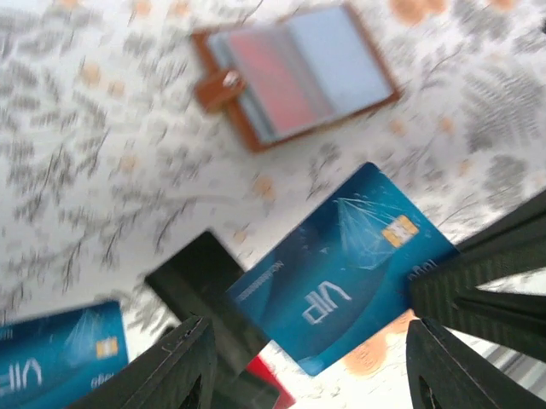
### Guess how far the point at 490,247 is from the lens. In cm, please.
Depth: 12.1 centimeters.

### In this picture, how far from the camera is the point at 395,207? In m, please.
0.129 meters.

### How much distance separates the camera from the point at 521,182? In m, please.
Somewhere near 0.347 meters.

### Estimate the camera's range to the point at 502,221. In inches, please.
It's about 5.0 inches away.

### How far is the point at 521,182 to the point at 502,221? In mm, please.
My estimate is 277 millimeters.

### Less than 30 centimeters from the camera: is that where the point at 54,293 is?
Yep.

